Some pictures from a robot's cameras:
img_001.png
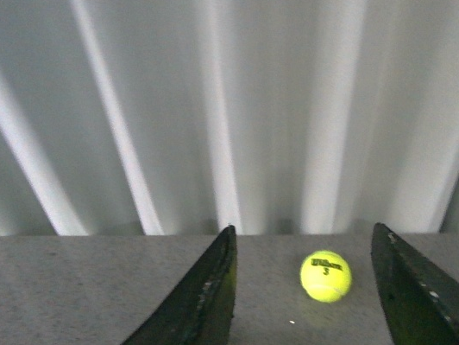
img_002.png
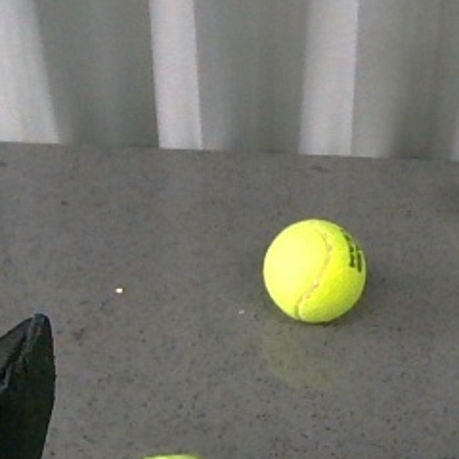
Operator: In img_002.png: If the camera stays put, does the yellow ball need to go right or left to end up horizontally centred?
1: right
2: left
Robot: 2
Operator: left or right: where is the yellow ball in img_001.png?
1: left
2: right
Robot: 2
